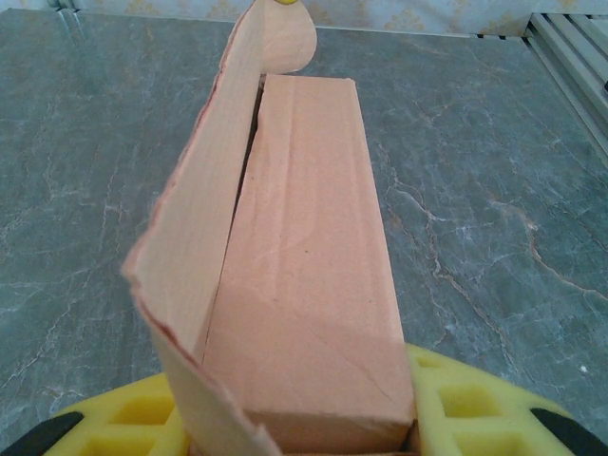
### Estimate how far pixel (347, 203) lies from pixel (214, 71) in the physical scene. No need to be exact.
36 centimetres

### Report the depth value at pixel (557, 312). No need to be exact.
20 centimetres

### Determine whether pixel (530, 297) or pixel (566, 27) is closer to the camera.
pixel (530, 297)

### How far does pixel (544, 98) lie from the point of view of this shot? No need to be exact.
37 centimetres

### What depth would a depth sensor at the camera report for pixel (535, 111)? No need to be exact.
35 centimetres

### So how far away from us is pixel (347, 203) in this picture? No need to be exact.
10 centimetres

